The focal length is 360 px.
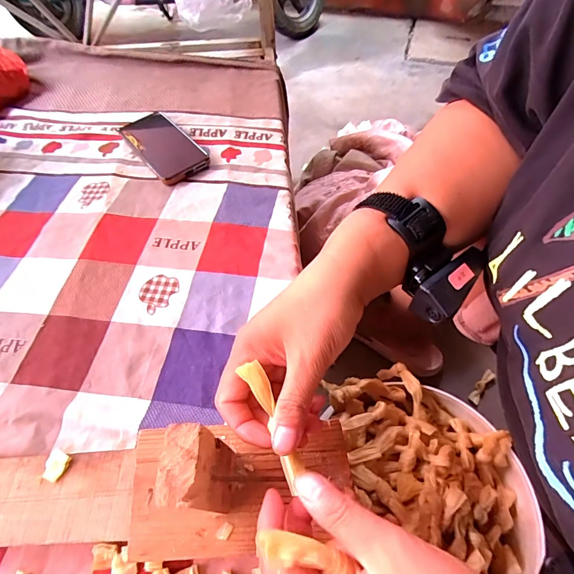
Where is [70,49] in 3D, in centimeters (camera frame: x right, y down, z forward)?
(-41.4, -45.4, 68.3)

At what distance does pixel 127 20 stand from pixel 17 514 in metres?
1.684

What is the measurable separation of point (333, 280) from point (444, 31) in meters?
1.886

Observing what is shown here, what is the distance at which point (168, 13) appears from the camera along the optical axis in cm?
144.1

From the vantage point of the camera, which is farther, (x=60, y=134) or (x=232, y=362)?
(x=60, y=134)

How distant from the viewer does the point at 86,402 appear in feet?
1.104

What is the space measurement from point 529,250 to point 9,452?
441 millimetres

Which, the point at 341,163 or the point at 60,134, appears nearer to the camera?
the point at 60,134

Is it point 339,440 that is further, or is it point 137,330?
point 137,330

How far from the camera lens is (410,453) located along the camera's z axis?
15.27 inches

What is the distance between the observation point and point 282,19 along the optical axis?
1.405 m

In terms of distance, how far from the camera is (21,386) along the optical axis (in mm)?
348

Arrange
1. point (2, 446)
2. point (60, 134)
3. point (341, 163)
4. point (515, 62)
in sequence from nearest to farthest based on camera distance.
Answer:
point (515, 62), point (2, 446), point (60, 134), point (341, 163)

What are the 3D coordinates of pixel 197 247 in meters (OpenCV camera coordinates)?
(-0.110, -0.048, 0.443)

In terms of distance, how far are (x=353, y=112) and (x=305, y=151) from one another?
291 millimetres

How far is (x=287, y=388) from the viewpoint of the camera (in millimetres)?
221

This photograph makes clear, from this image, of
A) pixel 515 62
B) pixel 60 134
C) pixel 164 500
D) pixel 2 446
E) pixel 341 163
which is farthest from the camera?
pixel 341 163

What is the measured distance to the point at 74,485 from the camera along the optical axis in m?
0.284

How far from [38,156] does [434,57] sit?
1542mm

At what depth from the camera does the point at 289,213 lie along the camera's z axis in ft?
1.557

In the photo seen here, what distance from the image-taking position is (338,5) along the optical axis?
162.6cm

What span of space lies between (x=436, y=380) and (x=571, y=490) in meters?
0.512

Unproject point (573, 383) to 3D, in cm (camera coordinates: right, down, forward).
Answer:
(15.8, 5.3, 19.8)
